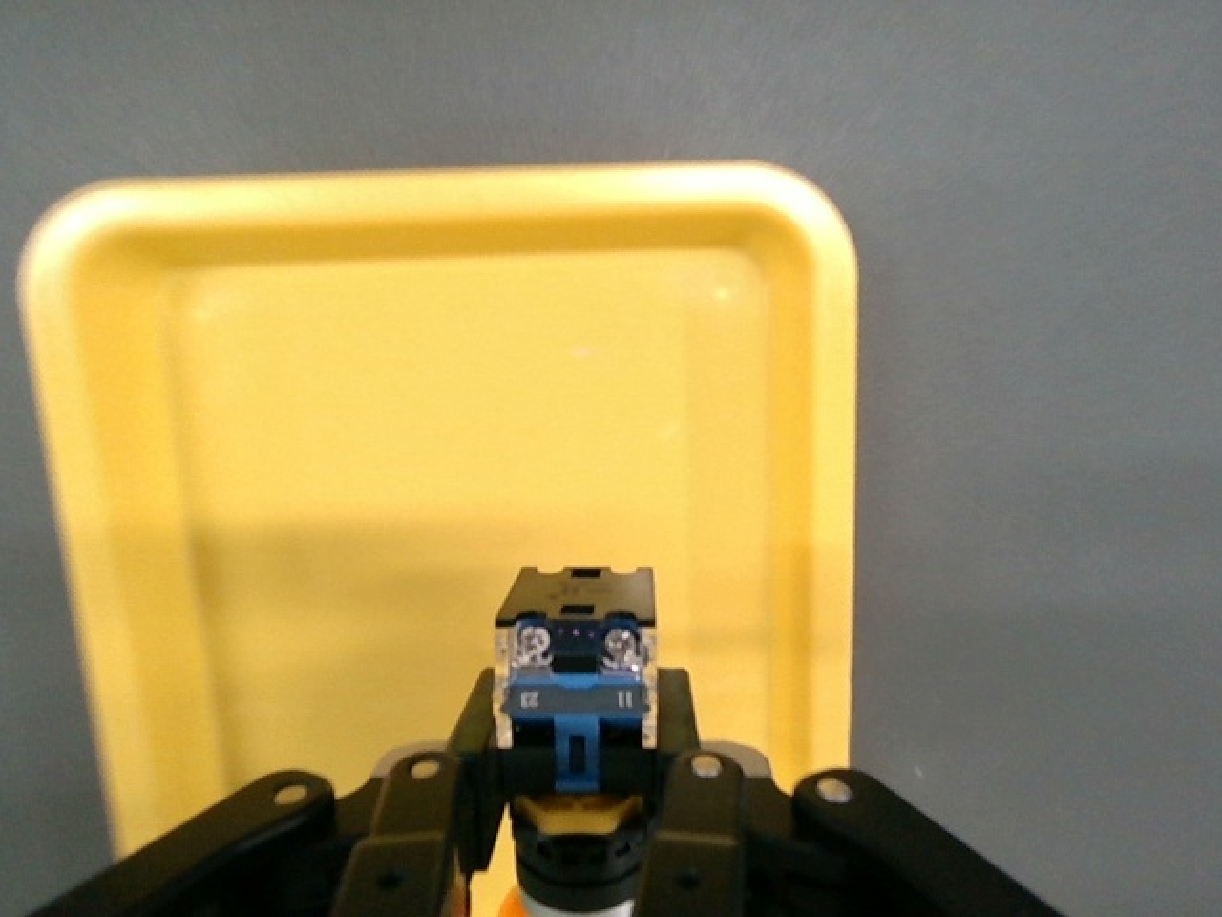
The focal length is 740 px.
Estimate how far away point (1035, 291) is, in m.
0.277
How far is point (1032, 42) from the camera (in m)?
0.262
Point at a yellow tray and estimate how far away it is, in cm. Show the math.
Pixel: (340, 400)
Edge pixels: (60, 523), (851, 435)
Size in the image = √((851 − 60)² + (523 − 435)²) = 796 px
Actual size ≈ 26.8 cm
Distance = focal length × actual size / size in the image = 740 × 26.8 / 796 = 24.9 cm
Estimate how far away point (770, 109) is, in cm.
26.2
